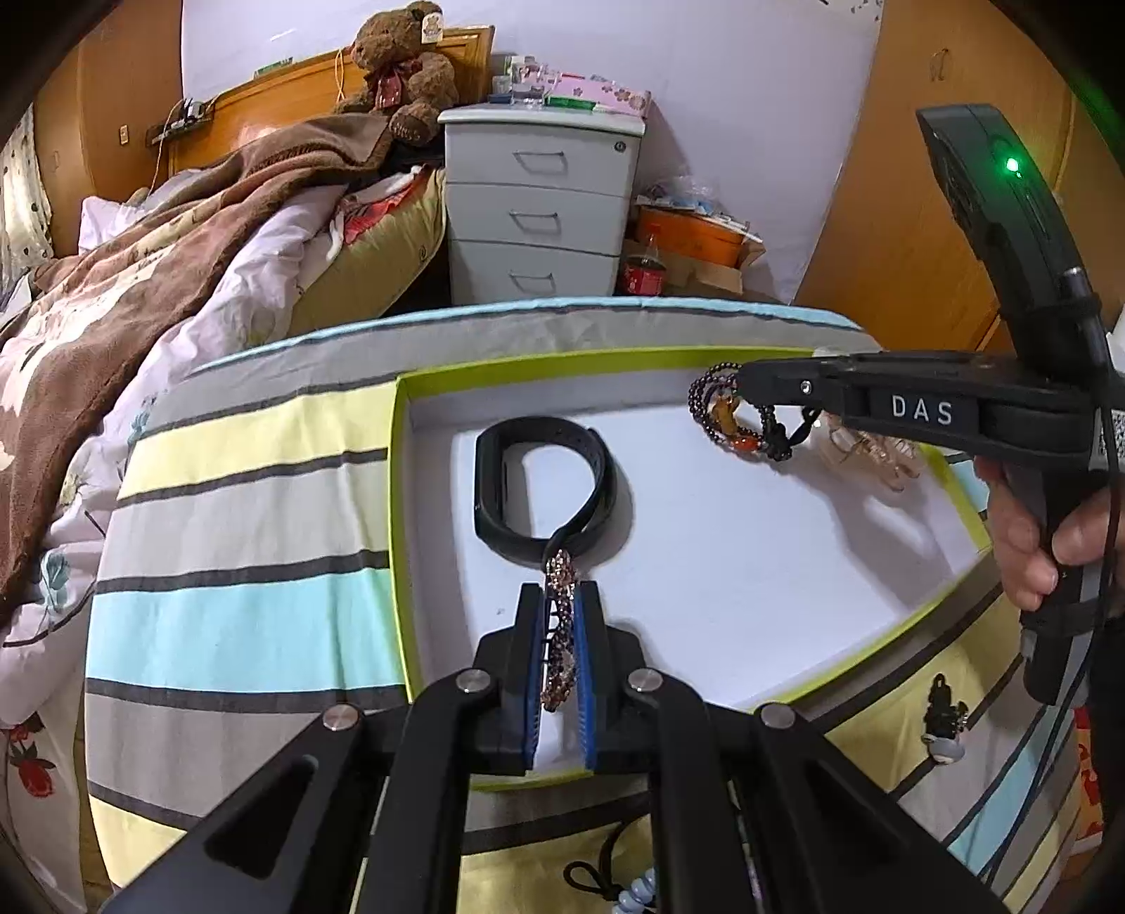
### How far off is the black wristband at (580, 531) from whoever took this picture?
14.9 centimetres

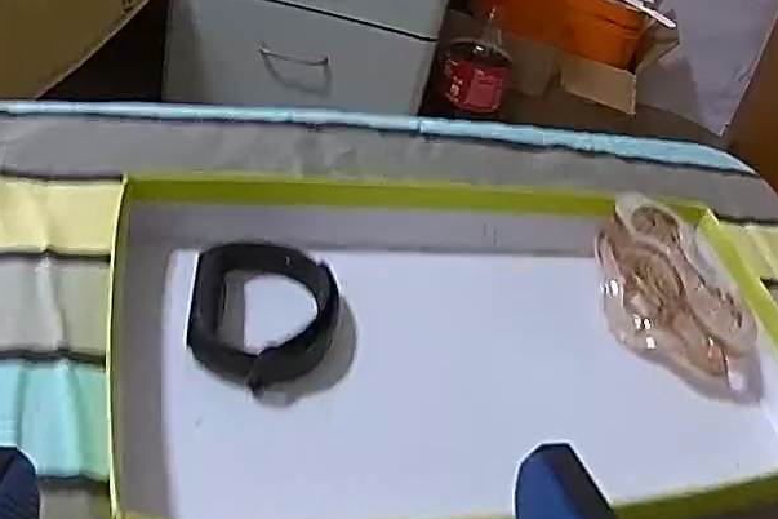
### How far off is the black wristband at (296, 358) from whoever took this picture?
27.2 centimetres

